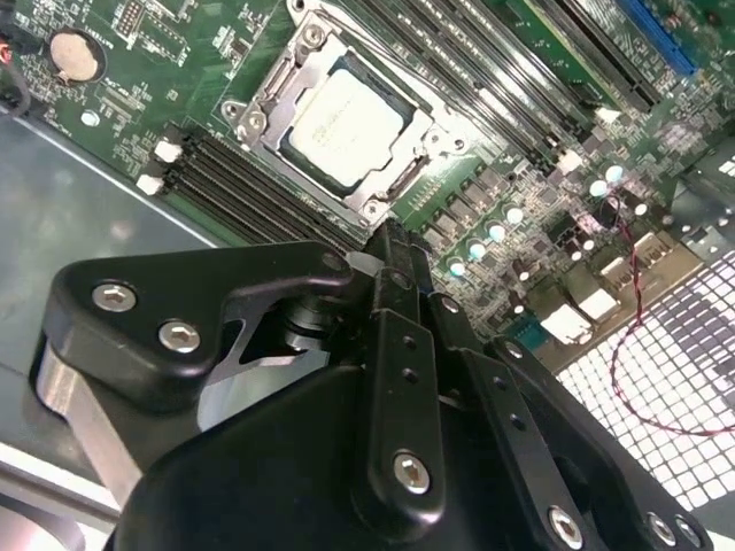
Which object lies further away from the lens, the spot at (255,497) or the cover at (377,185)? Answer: The cover at (377,185) lies farther out.
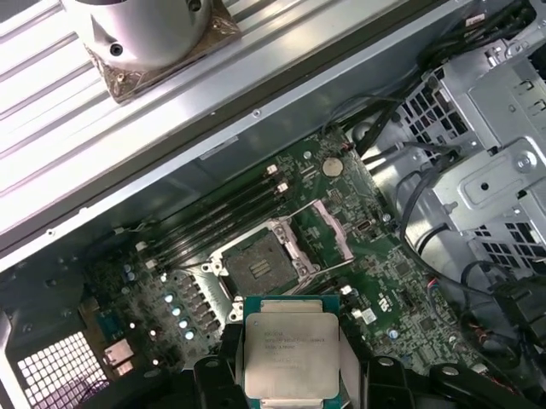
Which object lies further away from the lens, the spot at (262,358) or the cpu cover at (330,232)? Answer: The cpu cover at (330,232) lies farther out.
